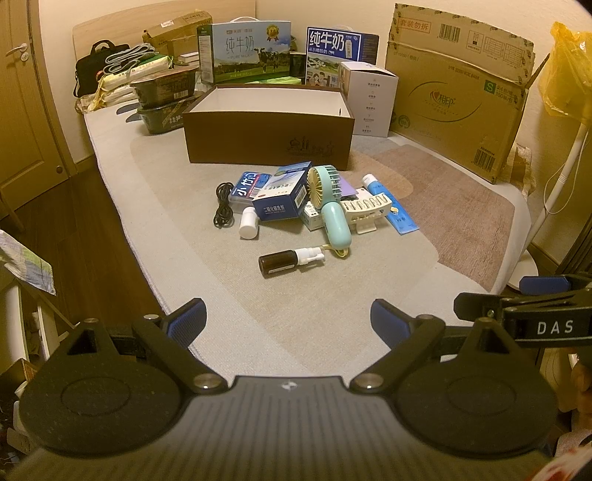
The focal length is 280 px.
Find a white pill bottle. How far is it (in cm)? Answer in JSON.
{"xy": [249, 222], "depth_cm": 39.3}
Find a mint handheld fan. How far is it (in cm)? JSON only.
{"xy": [331, 209], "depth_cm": 38.1}
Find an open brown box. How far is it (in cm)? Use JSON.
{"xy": [268, 143], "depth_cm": 51.7}
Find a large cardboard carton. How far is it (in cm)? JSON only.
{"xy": [459, 96], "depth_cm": 52.4}
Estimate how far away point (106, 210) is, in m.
1.171
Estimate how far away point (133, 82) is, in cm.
57.6
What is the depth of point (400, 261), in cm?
38.0
